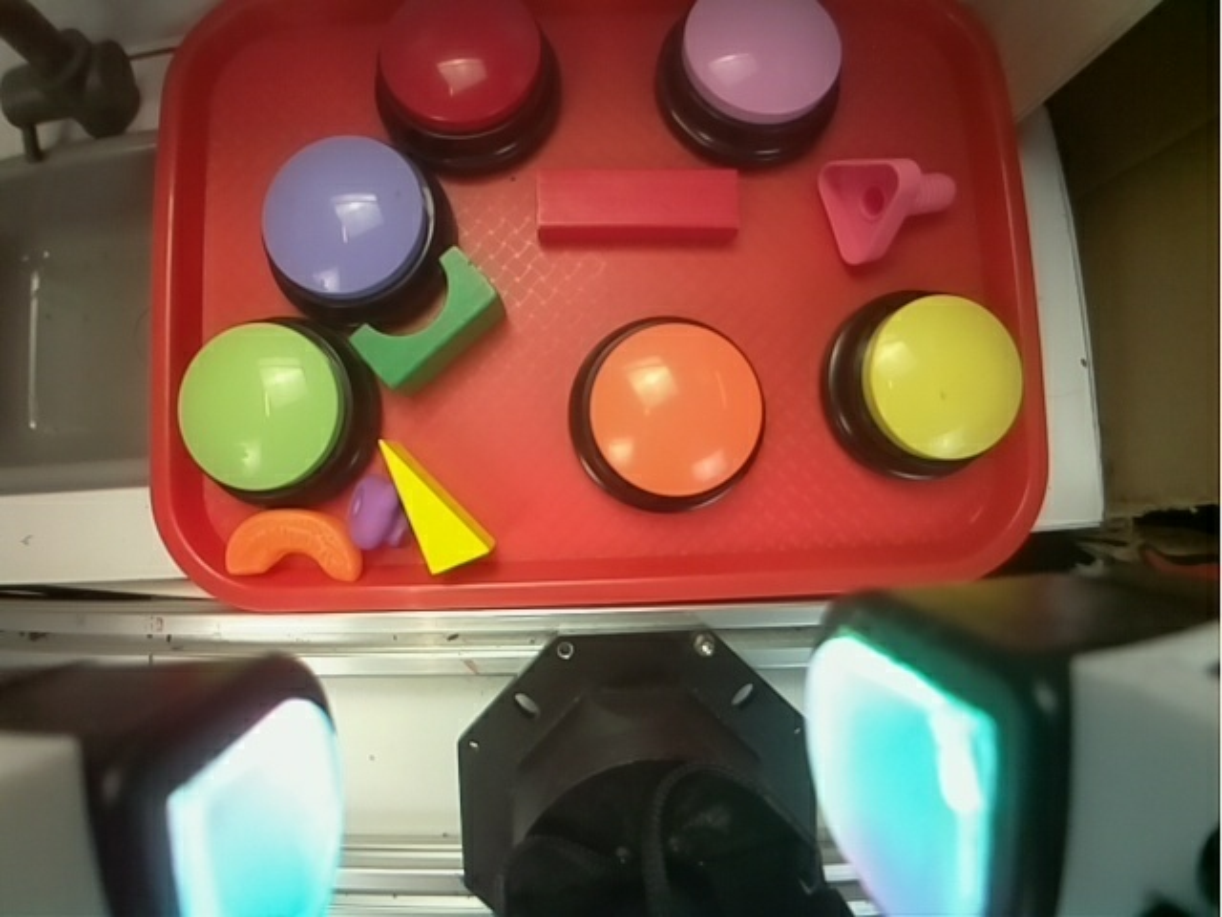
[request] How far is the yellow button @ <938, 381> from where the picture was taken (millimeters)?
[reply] It's 255 millimeters away.
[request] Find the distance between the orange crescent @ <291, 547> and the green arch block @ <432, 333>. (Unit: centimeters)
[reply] It's about 11.0 centimeters.
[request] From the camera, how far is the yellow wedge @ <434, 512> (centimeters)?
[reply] The depth is 26.2 centimeters.
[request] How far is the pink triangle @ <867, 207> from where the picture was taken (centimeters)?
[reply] That's 27.7 centimeters.
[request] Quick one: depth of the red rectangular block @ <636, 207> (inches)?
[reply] Looks like 10.9 inches.
